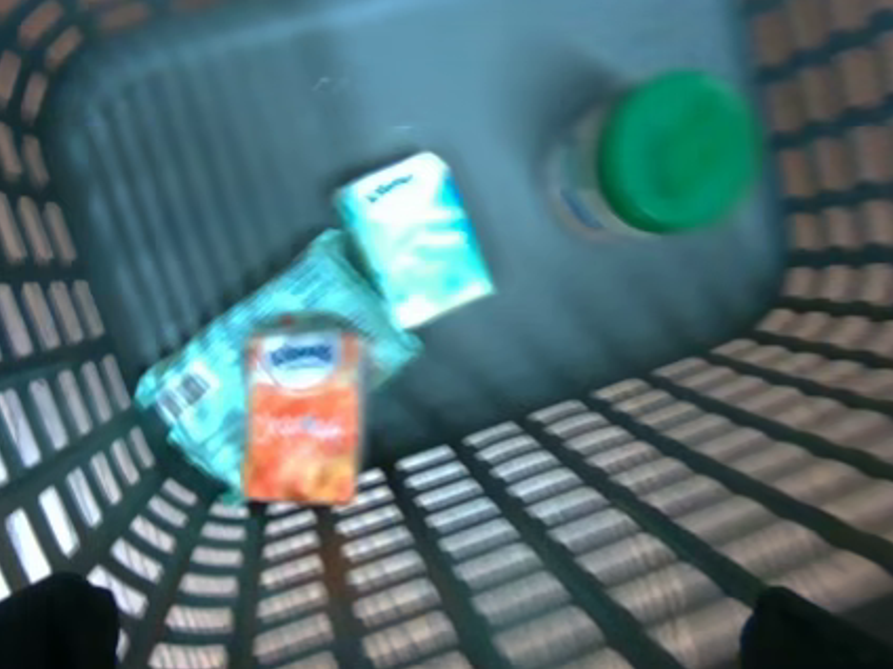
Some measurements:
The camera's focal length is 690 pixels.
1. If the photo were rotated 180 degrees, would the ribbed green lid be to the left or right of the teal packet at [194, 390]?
left
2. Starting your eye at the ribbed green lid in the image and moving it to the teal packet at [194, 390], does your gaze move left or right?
left
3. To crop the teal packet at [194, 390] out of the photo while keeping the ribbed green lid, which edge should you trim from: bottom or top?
bottom
